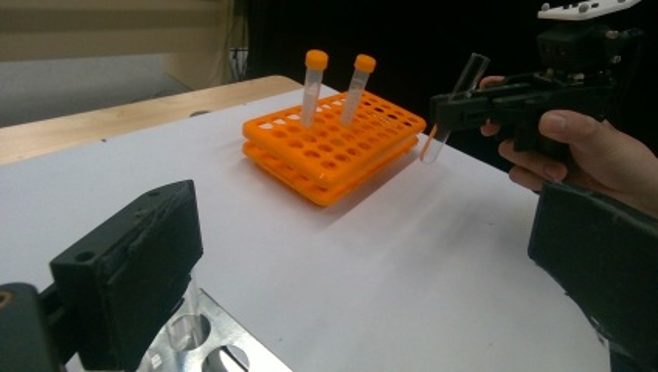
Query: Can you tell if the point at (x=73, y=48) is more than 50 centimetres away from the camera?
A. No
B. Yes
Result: B.
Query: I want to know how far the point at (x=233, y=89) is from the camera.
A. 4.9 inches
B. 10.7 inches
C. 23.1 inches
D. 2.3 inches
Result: C.
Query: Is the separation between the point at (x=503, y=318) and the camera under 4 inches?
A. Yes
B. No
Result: B.
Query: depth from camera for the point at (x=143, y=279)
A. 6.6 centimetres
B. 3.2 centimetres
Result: A.
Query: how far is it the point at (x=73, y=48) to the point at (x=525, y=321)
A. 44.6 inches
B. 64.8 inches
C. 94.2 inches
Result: B.
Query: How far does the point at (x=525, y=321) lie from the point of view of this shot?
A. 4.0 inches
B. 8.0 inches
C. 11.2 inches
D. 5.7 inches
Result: C.
